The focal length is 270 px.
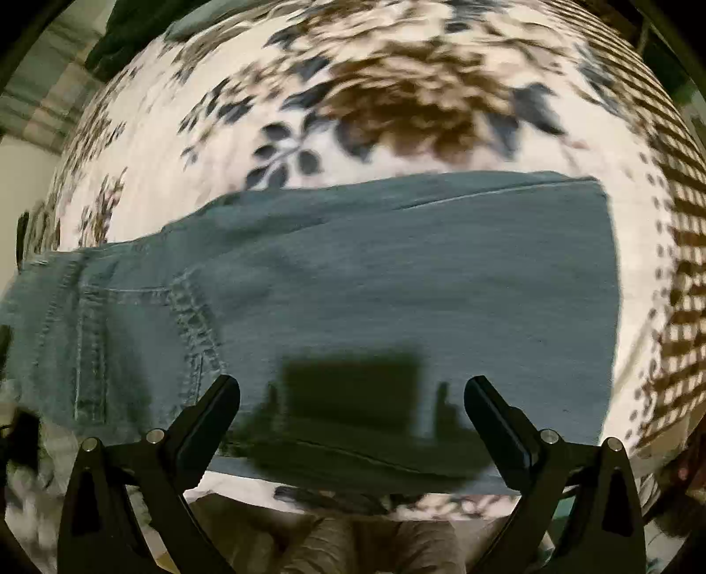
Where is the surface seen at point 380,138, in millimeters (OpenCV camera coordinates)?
(19, -108, 161)

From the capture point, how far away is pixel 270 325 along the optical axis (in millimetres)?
168

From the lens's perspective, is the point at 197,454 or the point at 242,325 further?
the point at 242,325

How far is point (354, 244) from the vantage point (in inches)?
5.71

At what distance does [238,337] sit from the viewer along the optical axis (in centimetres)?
17.5

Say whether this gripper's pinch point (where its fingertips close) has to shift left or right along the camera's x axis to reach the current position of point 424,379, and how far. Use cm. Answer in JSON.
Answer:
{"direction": "right", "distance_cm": 4.0}

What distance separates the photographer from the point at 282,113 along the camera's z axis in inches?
7.26

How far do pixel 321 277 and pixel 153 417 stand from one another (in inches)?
9.33

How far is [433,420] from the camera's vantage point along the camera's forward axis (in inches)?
5.70

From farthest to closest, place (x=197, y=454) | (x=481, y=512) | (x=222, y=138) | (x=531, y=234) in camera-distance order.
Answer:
1. (x=222, y=138)
2. (x=481, y=512)
3. (x=531, y=234)
4. (x=197, y=454)

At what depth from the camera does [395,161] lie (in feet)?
0.521

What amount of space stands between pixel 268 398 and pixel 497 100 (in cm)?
26.5

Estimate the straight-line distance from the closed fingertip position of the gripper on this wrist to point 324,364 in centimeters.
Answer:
3.6

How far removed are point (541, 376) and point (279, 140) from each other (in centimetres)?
24.5

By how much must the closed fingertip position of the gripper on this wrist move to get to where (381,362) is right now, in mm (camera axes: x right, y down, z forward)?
(16, -1, 22)

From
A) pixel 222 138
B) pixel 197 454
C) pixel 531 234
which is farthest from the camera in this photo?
pixel 222 138

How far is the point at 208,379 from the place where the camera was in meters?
0.188

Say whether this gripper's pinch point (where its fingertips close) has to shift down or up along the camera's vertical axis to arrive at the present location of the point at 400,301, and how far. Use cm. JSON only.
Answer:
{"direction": "up", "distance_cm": 3.6}

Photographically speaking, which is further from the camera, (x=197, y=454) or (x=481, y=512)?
(x=481, y=512)

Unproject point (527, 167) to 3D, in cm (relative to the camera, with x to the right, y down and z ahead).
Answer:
(11.2, -8.4, 13.3)

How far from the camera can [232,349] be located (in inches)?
6.99

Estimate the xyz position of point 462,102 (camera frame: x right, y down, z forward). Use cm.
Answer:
(7.7, -13.8, 14.2)

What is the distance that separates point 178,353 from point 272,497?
15.8 centimetres

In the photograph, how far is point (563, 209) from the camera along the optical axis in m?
0.112

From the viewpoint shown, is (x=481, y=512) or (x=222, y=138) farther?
(x=222, y=138)

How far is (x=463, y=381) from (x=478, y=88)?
20.1 centimetres

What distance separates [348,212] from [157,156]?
0.930 ft
